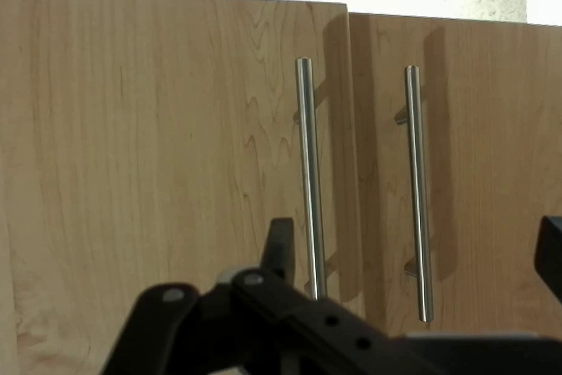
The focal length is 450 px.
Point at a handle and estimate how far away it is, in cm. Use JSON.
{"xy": [417, 268], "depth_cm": 36.5}
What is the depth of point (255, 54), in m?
0.35
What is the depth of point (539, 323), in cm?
43.2
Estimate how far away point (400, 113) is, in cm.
38.8
